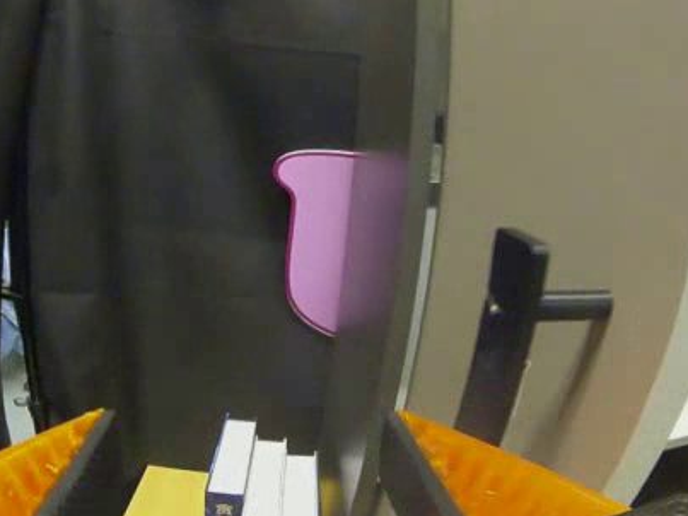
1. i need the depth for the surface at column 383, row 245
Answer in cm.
Depth: 40.8 cm.
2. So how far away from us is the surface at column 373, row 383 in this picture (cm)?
It's roughly 40.0 cm from the lens.
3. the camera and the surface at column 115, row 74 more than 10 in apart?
yes
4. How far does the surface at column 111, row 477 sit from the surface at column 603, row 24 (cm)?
approx 20.4 cm
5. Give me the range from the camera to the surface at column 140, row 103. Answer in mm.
It's roughly 625 mm from the lens.
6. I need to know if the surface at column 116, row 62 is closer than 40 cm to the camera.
no
